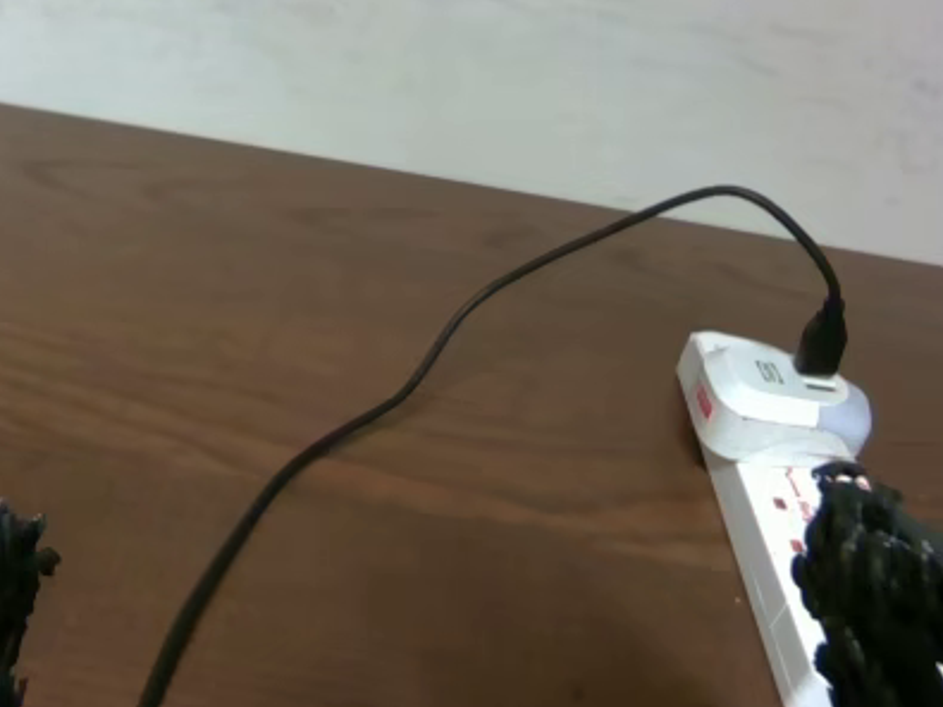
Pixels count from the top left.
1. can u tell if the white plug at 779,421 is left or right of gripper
right
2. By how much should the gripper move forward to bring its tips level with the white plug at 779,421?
19.4 centimetres
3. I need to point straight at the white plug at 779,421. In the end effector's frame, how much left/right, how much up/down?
right: 15.4 centimetres, down: 10.8 centimetres
